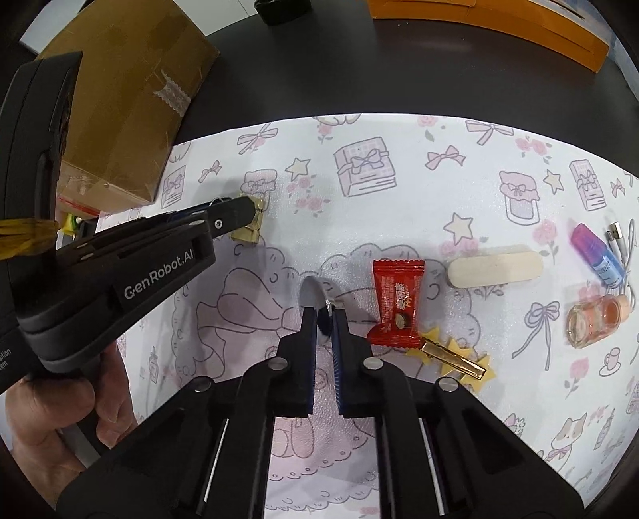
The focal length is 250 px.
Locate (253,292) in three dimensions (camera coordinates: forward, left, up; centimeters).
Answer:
(16.1, 4.5, -2.6)

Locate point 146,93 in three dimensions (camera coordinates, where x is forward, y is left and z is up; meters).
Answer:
(0.175, 0.189, 0.173)

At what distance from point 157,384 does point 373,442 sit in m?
0.204

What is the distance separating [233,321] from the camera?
162mm

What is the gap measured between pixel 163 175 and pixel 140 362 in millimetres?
208

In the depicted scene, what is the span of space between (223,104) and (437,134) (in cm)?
22.1

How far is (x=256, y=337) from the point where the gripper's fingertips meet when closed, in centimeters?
5.3

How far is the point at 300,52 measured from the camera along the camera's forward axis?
0.671 ft

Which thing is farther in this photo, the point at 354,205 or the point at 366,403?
the point at 354,205

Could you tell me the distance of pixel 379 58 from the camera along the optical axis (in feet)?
0.560

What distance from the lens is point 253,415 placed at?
54mm

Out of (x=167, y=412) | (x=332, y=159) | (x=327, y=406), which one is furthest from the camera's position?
(x=332, y=159)

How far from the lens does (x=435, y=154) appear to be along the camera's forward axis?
0.140 meters

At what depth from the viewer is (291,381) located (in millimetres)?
74

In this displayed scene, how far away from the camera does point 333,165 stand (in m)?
0.161

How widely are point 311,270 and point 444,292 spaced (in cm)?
8.0

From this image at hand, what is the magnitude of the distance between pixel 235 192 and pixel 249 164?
0.026m

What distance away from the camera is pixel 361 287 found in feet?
0.458

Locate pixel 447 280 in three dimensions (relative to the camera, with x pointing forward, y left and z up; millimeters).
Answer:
(125, -72, -15)

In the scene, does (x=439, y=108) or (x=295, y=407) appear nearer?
(x=295, y=407)

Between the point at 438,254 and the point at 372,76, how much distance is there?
0.521 ft

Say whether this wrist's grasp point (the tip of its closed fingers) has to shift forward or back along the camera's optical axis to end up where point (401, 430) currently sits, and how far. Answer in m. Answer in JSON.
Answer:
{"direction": "back", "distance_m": 0.081}

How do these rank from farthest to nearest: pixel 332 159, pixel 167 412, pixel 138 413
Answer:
pixel 138 413, pixel 332 159, pixel 167 412

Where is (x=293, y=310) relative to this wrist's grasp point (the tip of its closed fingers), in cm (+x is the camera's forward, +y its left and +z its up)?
(2.0, 1.8, 0.1)

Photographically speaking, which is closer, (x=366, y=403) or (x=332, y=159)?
(x=366, y=403)

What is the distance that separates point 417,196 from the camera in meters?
0.139

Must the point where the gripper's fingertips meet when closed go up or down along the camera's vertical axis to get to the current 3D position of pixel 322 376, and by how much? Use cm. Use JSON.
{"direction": "down", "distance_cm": 3.8}
